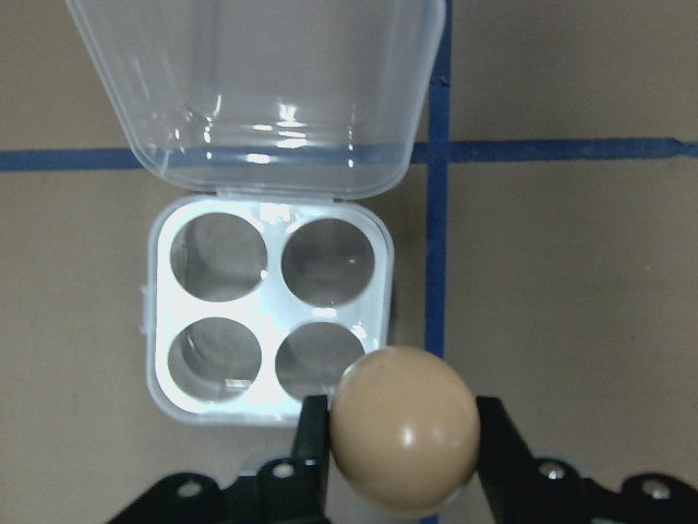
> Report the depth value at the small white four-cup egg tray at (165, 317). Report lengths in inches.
The small white four-cup egg tray at (165, 317) is at a depth of 8.7 in.
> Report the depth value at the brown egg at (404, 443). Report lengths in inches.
The camera is separated from the brown egg at (404, 443) by 5.1 in.
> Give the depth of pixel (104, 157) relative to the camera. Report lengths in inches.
From the viewpoint of this photo, pixel (104, 157) is 9.4 in away.
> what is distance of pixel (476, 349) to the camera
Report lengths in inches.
Pixel (476, 349) appears at a camera distance of 10.1 in.
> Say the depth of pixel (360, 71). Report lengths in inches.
The camera is separated from pixel (360, 71) by 9.3 in.
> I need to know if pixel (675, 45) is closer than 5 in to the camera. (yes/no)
No
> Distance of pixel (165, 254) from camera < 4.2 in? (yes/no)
No
